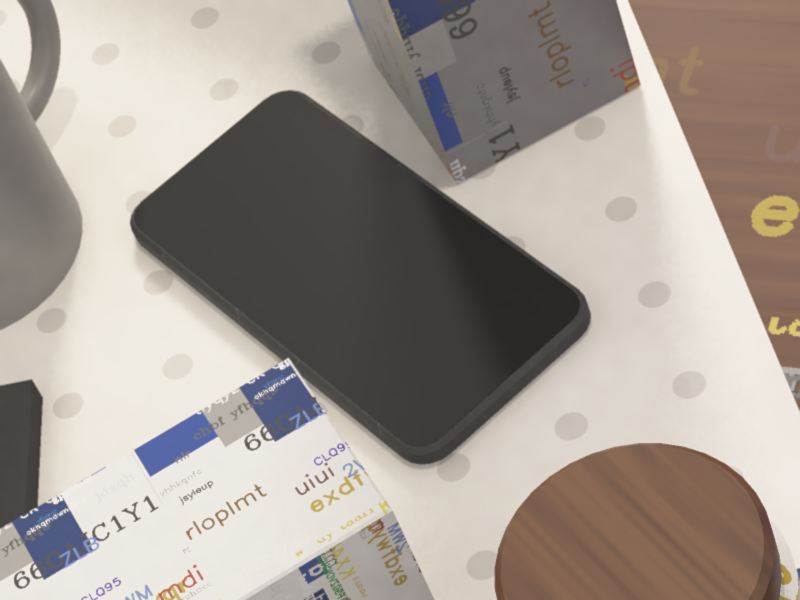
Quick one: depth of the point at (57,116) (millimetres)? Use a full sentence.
The point at (57,116) has a depth from the camera of 975 millimeters.
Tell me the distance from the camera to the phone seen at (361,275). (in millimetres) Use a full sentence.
The phone seen at (361,275) sits 884 millimeters from the camera.
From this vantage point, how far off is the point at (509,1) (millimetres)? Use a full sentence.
The range from the camera to the point at (509,1) is 864 millimeters.
